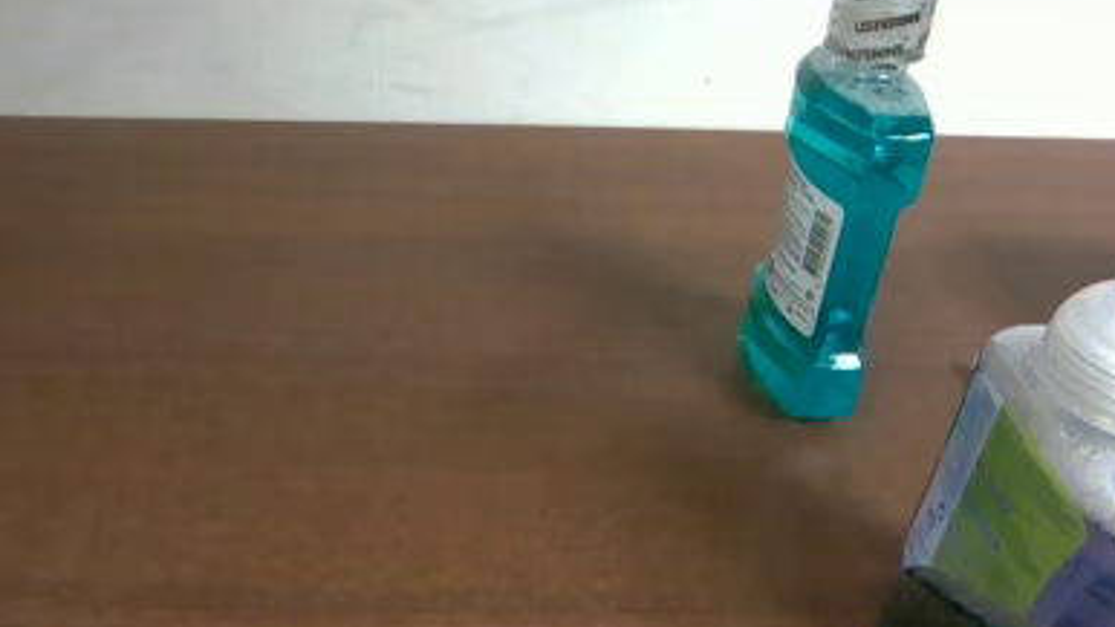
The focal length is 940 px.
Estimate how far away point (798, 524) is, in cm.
33.4
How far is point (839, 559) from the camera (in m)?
0.32
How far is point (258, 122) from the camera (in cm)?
63.7
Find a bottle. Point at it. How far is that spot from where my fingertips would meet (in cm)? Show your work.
Where the fingertips would meet: at (429, 623), depth ≈ 9.5 cm
Bottle: at (862, 134), depth ≈ 31.5 cm
Ahead = object depth − fingertip depth = 31.5 − 9.5 = 22.0 cm
Right of the fingertips ≈ 14.3 cm
Down from the fingertips ≈ -8.7 cm
Distance = √(ahead² + right² + down²) = √(22.0² + 14.3² + (-8.7)²) = 27.6 cm
